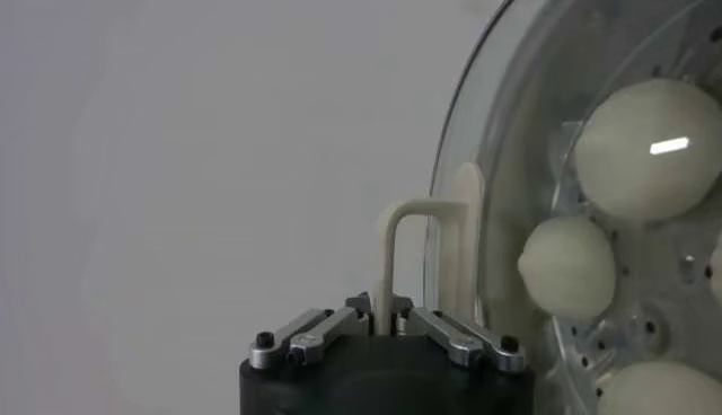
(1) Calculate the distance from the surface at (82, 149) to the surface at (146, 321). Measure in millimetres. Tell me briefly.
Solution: Around 228mm.
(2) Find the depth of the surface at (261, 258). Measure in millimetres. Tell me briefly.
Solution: Approximately 466mm.
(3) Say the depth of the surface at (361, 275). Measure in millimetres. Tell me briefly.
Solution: About 474mm.
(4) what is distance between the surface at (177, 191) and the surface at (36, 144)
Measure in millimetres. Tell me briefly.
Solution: Roughly 180mm in a straight line.
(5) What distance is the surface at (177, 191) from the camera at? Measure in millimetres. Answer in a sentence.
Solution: It's 464mm away.
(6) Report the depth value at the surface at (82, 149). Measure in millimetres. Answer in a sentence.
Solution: The camera is 458mm from the surface at (82, 149).
